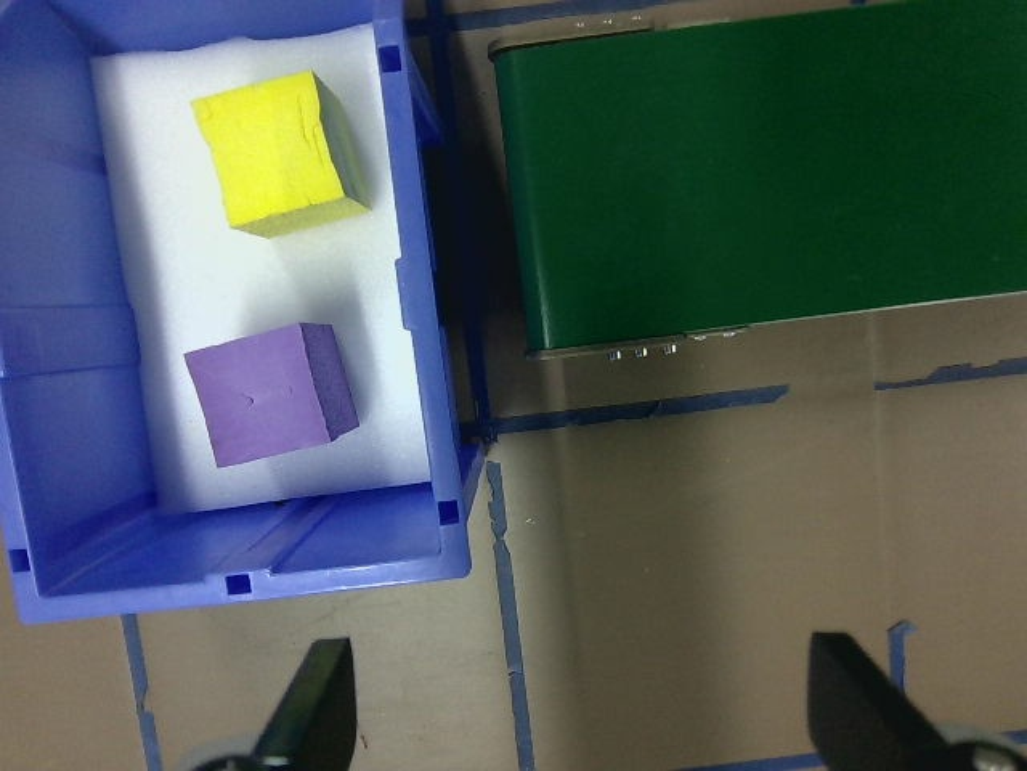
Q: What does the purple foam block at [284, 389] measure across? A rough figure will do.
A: 8cm
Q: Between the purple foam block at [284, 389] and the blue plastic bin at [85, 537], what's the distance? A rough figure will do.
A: 12cm
